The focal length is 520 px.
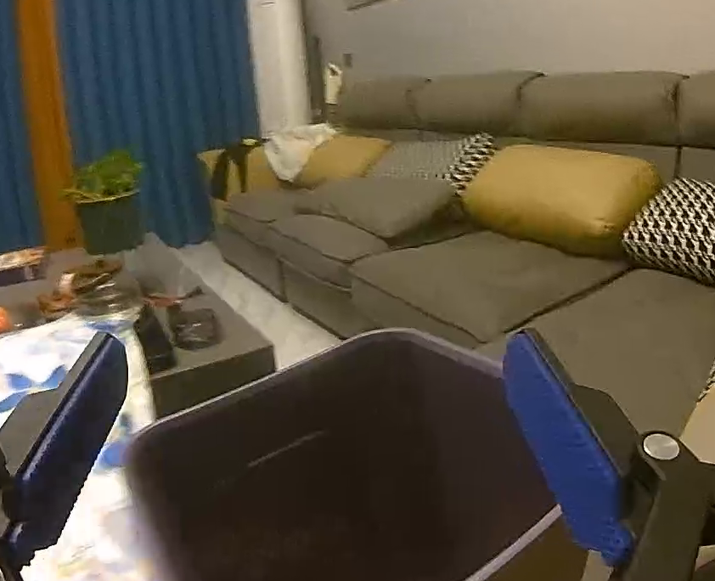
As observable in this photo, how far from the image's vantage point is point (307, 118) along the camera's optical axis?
3.237 meters

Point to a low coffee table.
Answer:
[164, 318]

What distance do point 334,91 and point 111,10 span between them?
153.7 centimetres

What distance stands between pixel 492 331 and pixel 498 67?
143.8 centimetres

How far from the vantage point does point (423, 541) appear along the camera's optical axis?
42.2 cm

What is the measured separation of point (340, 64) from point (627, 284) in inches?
99.54

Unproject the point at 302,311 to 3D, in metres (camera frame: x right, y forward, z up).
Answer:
(-0.216, 2.084, -0.084)

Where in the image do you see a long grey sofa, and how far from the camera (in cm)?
(486, 260), 146.8 cm

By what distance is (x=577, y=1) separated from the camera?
5.382ft

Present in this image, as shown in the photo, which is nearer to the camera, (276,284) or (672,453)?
(672,453)

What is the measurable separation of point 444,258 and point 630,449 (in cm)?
144.7

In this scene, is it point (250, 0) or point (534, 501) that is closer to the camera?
point (534, 501)

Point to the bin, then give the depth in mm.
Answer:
(401, 412), 406 mm

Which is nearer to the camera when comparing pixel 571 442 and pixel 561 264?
pixel 571 442

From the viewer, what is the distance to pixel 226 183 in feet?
8.775

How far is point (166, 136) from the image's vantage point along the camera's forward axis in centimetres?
308.0

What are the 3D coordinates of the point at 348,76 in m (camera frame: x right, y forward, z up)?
(-0.043, 3.056, 1.310)

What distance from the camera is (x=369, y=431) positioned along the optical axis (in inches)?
16.21

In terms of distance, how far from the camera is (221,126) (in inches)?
128.18

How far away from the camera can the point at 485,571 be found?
18.2cm
